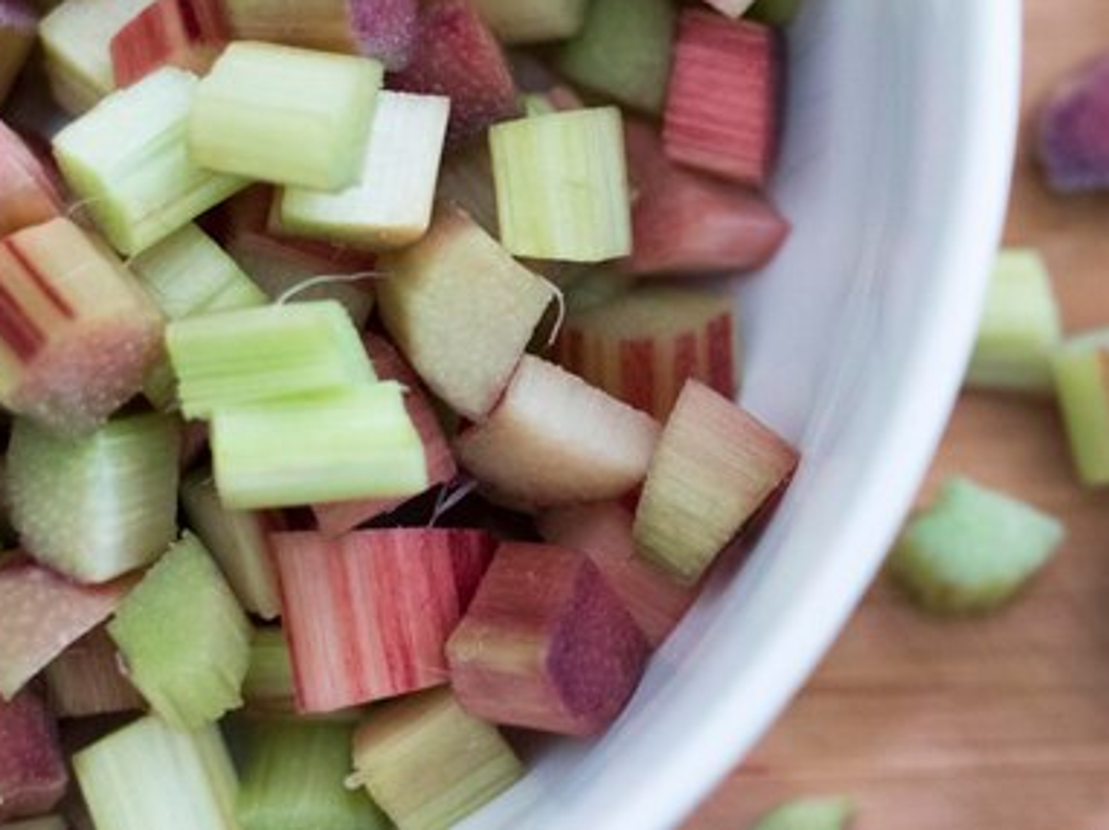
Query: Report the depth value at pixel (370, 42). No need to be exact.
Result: 12 in.
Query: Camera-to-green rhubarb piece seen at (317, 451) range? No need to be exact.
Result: 11 in.
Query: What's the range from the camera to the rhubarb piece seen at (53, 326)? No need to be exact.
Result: 11 in.
